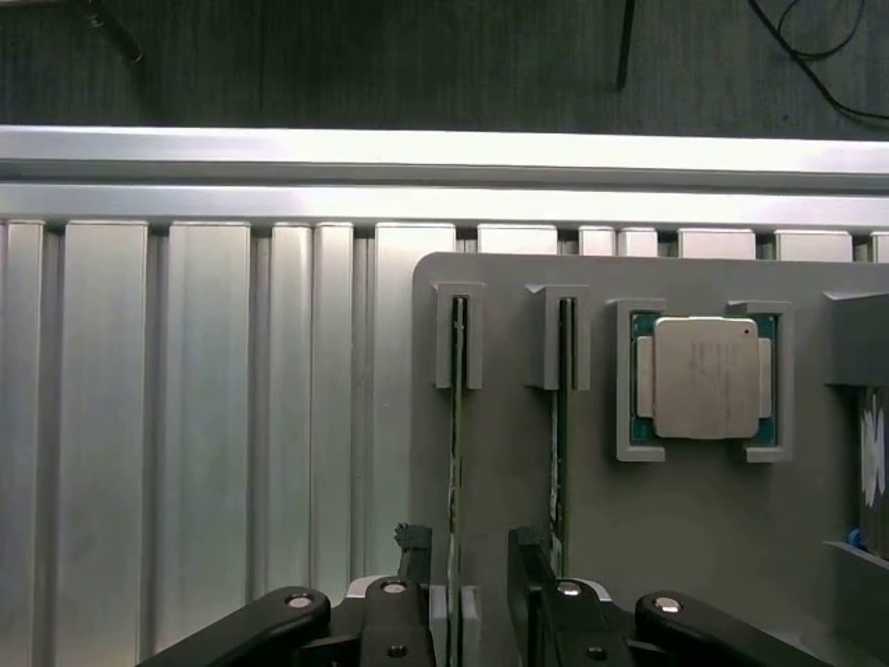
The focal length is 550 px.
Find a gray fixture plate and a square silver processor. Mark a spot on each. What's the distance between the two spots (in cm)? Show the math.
Gray fixture plate: pixel (714, 527), depth ≈ 20.4 cm
Square silver processor: pixel (704, 355), depth ≈ 19.3 cm
Difference across the image ≈ 6.6 cm
Depth difference = 20.4 - 19.3 = 1.1 cm
Straight-line distance = √(difference across the image² + depth difference²) = √(6.6² + 1.1²) = 6.7 cm
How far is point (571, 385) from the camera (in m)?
0.18
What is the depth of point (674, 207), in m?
0.22
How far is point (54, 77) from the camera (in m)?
1.03
